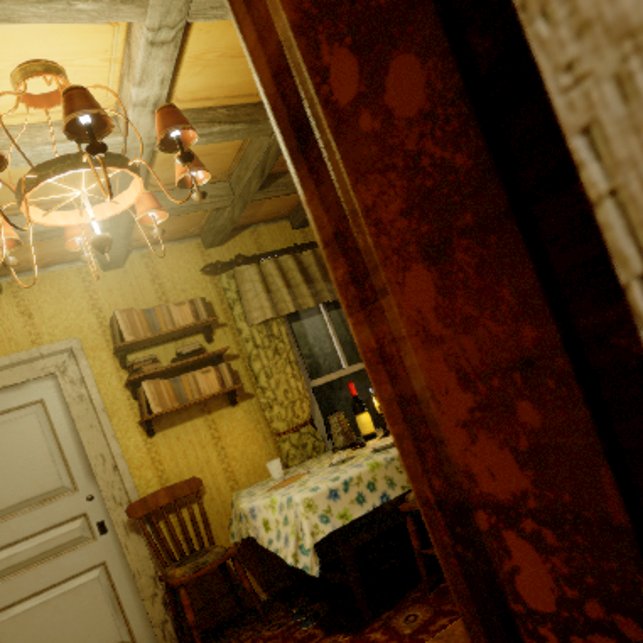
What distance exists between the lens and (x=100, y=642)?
3.49 meters

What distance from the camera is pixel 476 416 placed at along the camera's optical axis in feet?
1.71

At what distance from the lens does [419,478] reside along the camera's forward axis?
63cm

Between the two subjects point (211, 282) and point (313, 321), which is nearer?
point (211, 282)

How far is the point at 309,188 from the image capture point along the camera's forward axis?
672mm

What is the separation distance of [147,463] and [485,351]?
385cm

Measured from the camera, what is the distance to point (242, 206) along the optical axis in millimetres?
4008

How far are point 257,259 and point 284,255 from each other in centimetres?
25

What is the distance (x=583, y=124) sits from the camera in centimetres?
28

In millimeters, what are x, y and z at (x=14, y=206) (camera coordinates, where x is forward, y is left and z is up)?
(3082, 1698, 616)

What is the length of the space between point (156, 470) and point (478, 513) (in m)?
3.76

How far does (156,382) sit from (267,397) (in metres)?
0.88

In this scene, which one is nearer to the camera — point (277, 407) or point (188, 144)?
point (188, 144)

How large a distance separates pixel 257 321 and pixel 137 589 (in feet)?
7.22

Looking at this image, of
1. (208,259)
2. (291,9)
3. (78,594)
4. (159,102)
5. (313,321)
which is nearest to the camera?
(291,9)

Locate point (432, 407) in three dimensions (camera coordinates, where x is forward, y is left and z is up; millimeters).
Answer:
(576, -120, -95)

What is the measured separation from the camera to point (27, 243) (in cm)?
356

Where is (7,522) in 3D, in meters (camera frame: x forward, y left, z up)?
(3.48, 2.11, -1.35)

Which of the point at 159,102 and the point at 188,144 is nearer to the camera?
the point at 188,144

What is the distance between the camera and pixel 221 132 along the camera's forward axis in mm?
2958

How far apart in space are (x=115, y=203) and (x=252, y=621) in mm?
2905

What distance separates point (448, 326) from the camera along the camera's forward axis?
0.53m

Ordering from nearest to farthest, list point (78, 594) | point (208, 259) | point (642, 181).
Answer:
point (642, 181), point (78, 594), point (208, 259)
